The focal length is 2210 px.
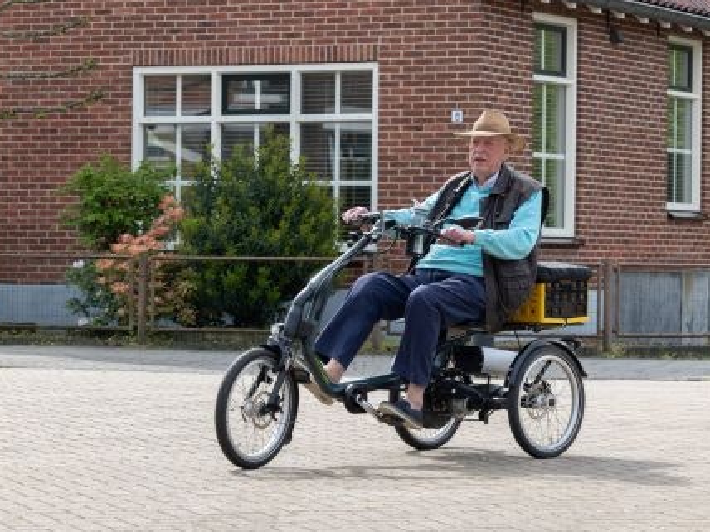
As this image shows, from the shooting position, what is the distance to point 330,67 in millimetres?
23040

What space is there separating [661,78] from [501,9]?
3.13 m

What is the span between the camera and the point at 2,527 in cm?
880

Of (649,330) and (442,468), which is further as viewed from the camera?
(649,330)

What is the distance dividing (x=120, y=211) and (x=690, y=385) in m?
7.38

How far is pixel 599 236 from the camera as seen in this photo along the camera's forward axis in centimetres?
2407

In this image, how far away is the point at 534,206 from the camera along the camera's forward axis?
453 inches

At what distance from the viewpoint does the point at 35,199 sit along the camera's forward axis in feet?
80.5

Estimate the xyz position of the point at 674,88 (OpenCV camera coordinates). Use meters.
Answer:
(3.68, -2.05, 25.56)

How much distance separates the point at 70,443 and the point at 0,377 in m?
5.18

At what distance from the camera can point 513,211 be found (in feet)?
37.7

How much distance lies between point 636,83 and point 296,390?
46.5 feet

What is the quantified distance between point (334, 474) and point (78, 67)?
44.1 ft

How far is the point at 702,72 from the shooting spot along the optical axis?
25.9 m

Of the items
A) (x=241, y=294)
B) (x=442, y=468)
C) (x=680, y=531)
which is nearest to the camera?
(x=680, y=531)

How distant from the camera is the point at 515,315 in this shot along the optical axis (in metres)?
11.7

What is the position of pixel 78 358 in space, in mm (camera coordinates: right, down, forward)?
(-2462, 828, 19648)

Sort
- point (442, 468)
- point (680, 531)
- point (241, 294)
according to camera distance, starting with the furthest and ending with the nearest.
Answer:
point (241, 294) → point (442, 468) → point (680, 531)

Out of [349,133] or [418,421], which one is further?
[349,133]

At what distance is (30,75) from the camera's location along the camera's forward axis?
23.6m

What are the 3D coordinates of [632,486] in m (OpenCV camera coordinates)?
(1.31, 1.04, 10.44)

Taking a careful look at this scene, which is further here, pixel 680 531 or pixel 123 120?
pixel 123 120

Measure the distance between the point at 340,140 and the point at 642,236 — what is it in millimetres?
3931
